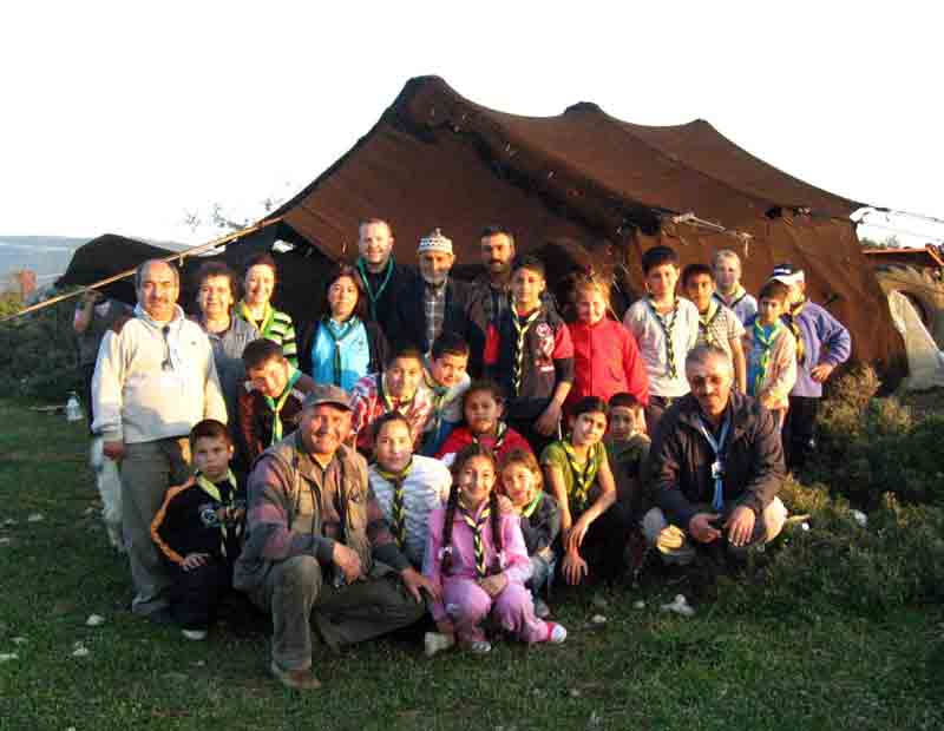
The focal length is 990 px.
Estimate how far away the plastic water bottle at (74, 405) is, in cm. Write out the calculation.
Opposite edges: (71, 392), (81, 419)
Physical size ≈ 35.6 cm
Size in pixels = √((81 - 71)² + (419 - 392)²) = 29 px
Distance from the camera = focal length · physical size / size in pixels = 990 · 35.6 / 29 = 1215.3 cm
